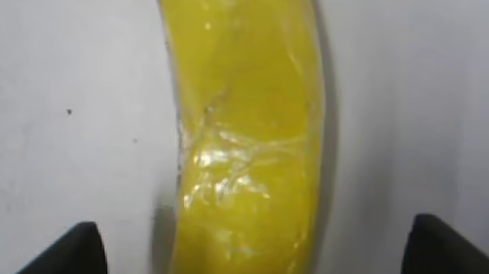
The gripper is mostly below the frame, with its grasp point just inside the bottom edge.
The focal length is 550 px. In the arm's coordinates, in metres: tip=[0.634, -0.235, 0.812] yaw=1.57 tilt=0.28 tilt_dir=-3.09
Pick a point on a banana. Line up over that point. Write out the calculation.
Banana: pixel (244, 182)
Where the gripper would land: (258, 267)
Error right in the picture ≈ -0.003 m
Error up in the picture ≈ 0.020 m
Picture right, in the arm's axes = (cos(yaw), sin(yaw)) = (cos(1.57), sin(1.57)) = (0.001, 1.000)
Picture up, in the arm's axes = (-sin(yaw), cos(yaw)) = (-1.000, 0.001)
Move = error right × picture right + error up × picture up = -0.003 × (0.001, 1.000) + 0.020 × (-1.000, 0.001) = (-0.020, -0.003) m
New position = tip + move = (0.634, -0.235) + (-0.020, -0.003) = (0.614, -0.238) m
Distance to move = √((-0.020)² + (-0.003)²) = 0.02022 m
Lined up before moving (within 0.02 m)? 0.02022 ≥ 0.02, so no
